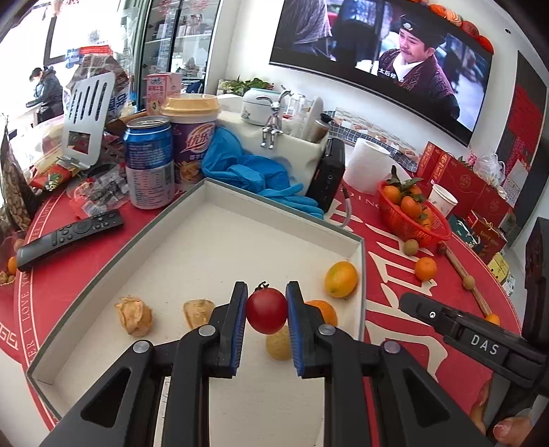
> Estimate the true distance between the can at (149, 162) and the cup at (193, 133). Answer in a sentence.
The cup at (193, 133) lies at a distance from the can at (149, 162) of about 6.8 centimetres.
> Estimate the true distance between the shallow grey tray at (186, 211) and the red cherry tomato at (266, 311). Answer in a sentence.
The red cherry tomato at (266, 311) lies at a distance from the shallow grey tray at (186, 211) of about 18.1 centimetres.
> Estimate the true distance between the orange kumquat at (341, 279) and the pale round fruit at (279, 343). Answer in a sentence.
The pale round fruit at (279, 343) lies at a distance from the orange kumquat at (341, 279) of about 8.8 centimetres.
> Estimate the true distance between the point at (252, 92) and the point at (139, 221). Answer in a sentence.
The point at (139, 221) lies at a distance from the point at (252, 92) of about 22.5 centimetres.
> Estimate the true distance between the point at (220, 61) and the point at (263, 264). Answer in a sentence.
The point at (263, 264) lies at a distance from the point at (220, 61) of about 206.0 centimetres.
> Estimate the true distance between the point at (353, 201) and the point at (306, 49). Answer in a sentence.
The point at (306, 49) lies at a distance from the point at (353, 201) of about 166.3 centimetres.
